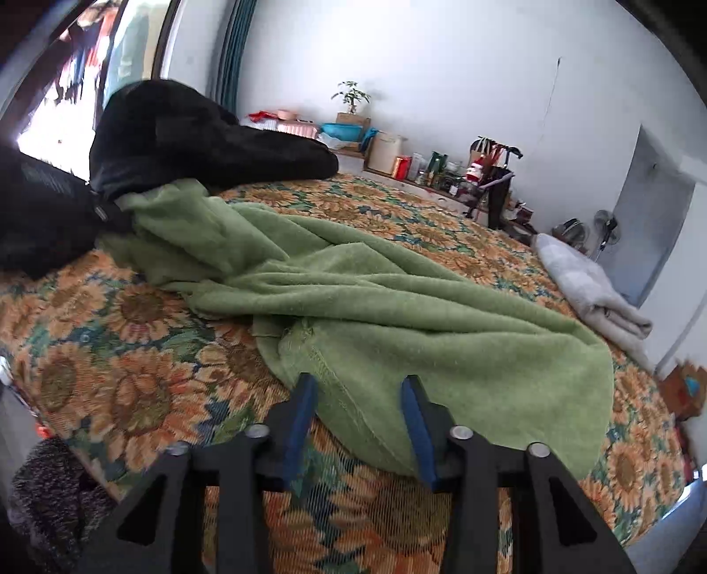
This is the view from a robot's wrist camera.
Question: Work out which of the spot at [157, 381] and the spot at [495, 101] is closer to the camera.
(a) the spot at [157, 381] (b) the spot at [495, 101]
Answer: (a) the spot at [157, 381]

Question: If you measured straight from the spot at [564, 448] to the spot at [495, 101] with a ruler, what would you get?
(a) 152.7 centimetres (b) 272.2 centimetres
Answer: (b) 272.2 centimetres

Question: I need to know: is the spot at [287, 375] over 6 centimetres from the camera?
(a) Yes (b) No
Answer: (a) Yes

